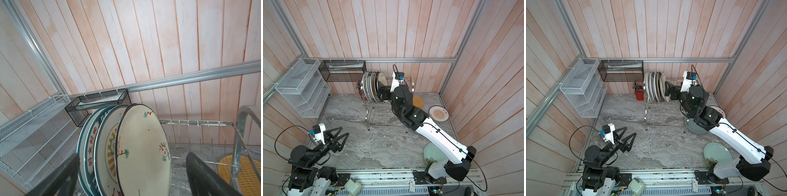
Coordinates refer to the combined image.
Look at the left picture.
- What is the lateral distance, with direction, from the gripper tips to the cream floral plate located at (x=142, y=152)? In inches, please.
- Right 1.0 inches.
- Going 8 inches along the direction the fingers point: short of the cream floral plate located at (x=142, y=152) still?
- Nope.
